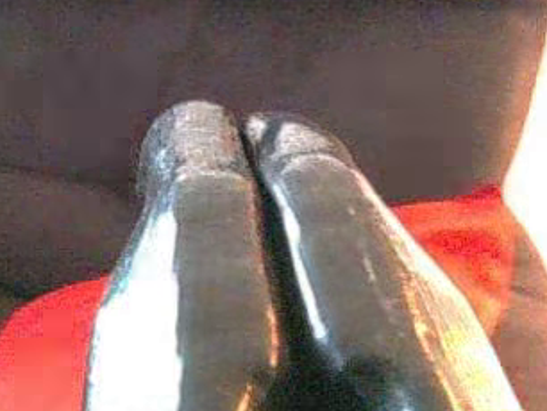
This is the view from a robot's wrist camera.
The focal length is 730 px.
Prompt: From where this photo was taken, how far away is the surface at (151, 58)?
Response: 623 millimetres

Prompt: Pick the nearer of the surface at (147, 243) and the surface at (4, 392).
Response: the surface at (147, 243)

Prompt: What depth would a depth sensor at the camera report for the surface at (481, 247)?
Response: 447 millimetres

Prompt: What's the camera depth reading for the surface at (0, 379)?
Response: 457 millimetres

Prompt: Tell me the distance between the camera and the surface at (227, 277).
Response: 60 millimetres

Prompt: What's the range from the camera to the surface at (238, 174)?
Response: 73 millimetres

